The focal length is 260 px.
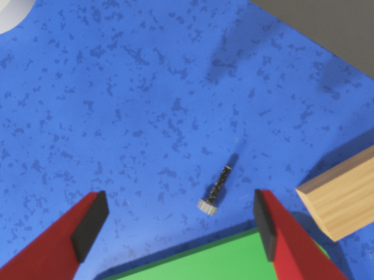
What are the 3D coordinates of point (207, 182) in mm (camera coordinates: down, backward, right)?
(31, -184, 15)

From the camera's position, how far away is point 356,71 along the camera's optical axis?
0.170 m

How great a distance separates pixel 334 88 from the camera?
0.172 metres

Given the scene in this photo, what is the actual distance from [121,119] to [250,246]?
0.132 m

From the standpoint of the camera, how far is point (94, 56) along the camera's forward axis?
0.664 ft

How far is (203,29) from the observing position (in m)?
0.189

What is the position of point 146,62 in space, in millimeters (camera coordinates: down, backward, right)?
(-57, -195, -30)

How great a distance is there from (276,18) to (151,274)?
0.199 metres

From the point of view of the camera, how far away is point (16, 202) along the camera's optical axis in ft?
0.686

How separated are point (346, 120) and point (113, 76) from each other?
17.0 centimetres

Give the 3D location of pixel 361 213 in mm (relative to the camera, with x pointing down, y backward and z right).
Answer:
(43, -143, 102)

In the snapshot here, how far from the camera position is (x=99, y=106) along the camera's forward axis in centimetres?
20.0

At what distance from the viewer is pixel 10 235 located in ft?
0.685

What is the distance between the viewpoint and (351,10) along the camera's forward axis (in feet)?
1.572

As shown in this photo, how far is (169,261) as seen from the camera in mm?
176
